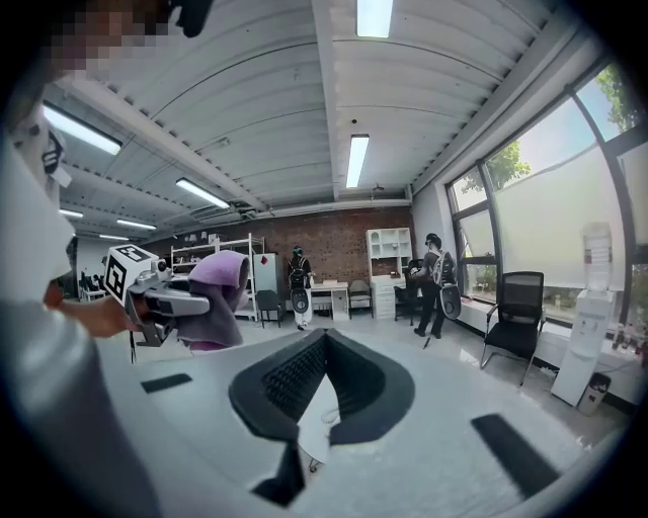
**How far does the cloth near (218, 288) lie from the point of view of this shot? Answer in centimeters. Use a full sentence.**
The camera sees the cloth near (218, 288) at a depth of 19 cm.

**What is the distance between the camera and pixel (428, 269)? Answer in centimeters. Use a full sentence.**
The camera depth at pixel (428, 269) is 193 cm.

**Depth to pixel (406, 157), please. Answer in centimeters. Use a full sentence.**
Measured from the camera, pixel (406, 157) is 220 cm away.

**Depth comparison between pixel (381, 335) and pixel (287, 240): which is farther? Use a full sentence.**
Of pixel (381, 335) and pixel (287, 240), the one sitting further away is pixel (287, 240).

